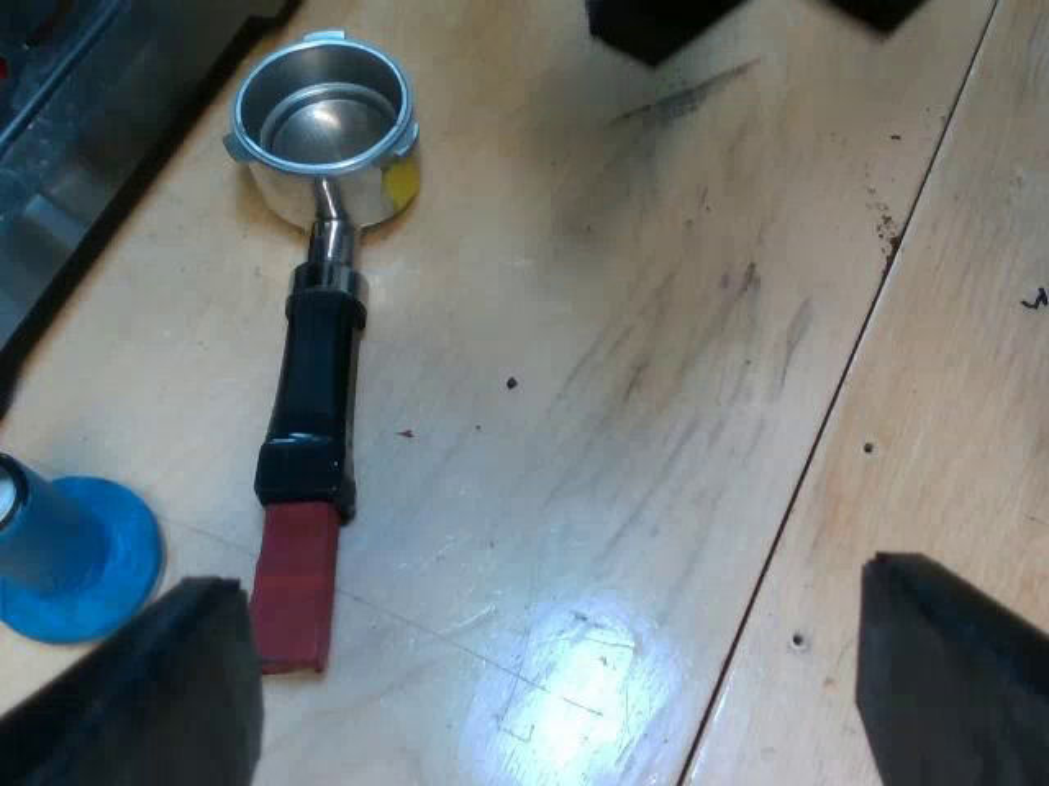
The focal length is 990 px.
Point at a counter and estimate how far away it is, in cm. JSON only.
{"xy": [656, 411], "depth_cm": 33.7}
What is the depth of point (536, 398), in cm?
33.7
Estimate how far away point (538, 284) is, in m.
0.35
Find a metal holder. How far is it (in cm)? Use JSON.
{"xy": [317, 354], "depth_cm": 31.2}
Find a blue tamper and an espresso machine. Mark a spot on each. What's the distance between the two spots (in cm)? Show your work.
Blue tamper: pixel (72, 557), depth ≈ 27.2 cm
Espresso machine: pixel (66, 130), depth ≈ 30.6 cm
Difference in the image plane ≈ 12.7 cm
Depth difference = 30.6 - 27.2 = 3.4 cm
Straight-line distance = √(difference in the image plane² + depth difference²) = √(12.7² + 3.4²) = 13.1 cm
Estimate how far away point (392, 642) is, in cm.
30.3
